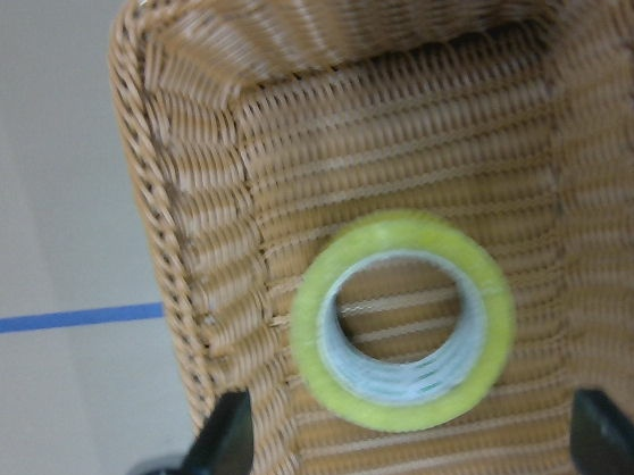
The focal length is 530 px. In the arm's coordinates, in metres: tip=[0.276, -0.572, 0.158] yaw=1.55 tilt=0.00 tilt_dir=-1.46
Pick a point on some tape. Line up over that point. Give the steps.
Tape: pixel (384, 397)
Spot straight below the gripper: (400, 287)
Offset right in the image: about -0.009 m
Offset up in the image: about -0.049 m
Image right, in the arm's axes = (cos(yaw), sin(yaw)) = (cos(1.55), sin(1.55)) = (0.021, 1.000)
Image up, in the arm's axes = (-sin(yaw), cos(yaw)) = (-1.000, 0.021)
Move = offset right * image right + offset up * image up = -0.009 * (0.021, 1.000) + (-0.049) * (-1.000, 0.021) = (0.049, -0.010) m
Goal = tip + move = (0.276, -0.572) + (0.049, -0.010) = (0.325, -0.582) m
Length of the move = sqrt(0.049^2 + (-0.010)^2) = 0.050 m
Lined up before the move (within 0.02 m)? 0.050 >= 0.02, so no
